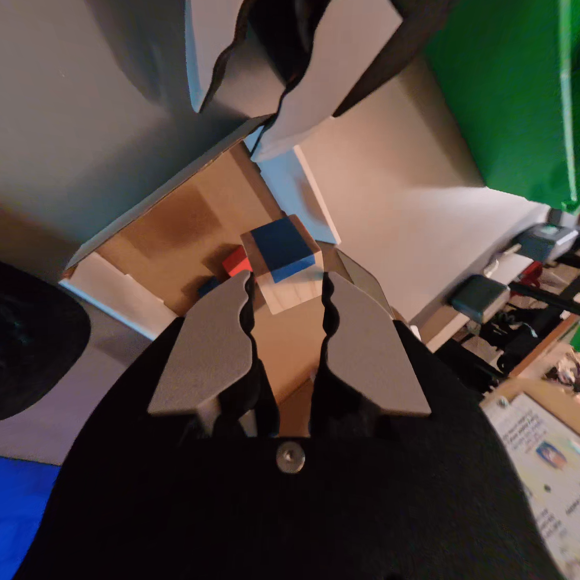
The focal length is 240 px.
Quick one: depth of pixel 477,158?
303 mm
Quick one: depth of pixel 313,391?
238 mm
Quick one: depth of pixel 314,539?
40 mm
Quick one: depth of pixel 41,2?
117 mm
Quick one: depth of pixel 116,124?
148 mm
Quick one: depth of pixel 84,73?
133 mm
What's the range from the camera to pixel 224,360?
76 mm
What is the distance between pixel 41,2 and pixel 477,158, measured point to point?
400 mm
